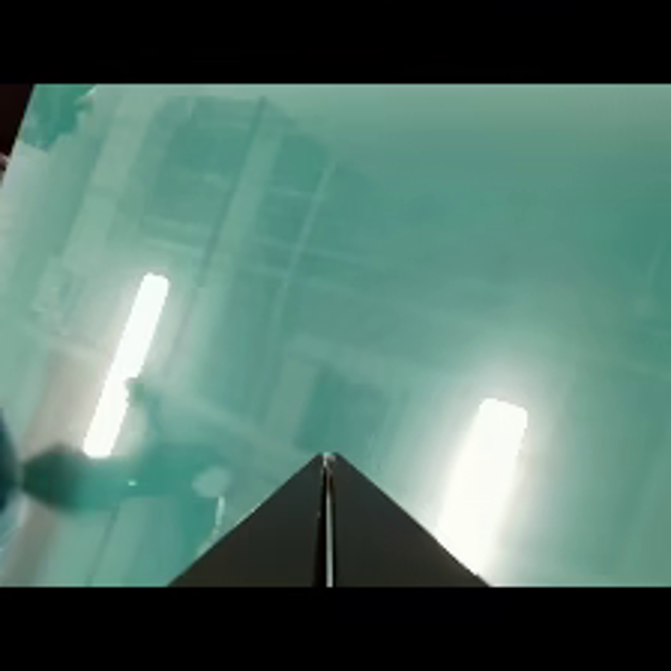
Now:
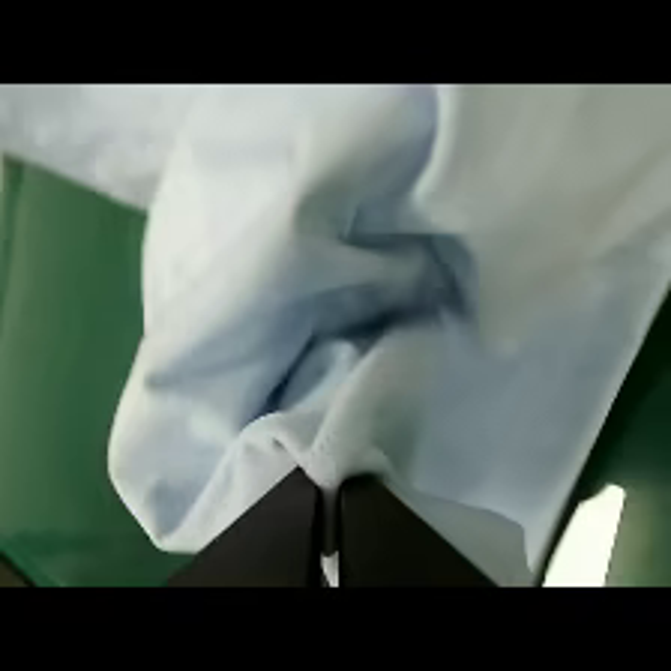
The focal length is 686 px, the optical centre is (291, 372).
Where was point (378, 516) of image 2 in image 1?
on the gripper
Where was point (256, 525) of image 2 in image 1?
on the gripper
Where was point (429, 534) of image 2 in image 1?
on the gripper
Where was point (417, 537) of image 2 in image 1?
on the gripper
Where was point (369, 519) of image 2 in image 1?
on the gripper
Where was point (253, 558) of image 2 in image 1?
on the gripper
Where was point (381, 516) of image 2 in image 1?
on the gripper
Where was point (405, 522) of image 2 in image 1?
on the gripper
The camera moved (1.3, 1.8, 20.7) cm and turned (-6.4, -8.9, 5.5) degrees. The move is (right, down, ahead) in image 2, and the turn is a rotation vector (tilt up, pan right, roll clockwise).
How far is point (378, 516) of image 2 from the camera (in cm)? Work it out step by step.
Match in image 1: it moves with the camera, so can't triangulate
Estimated depth ≈ 12.7 cm
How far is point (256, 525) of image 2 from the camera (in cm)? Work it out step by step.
Match in image 1: it moves with the camera, so can't triangulate
Estimated depth ≈ 12.5 cm
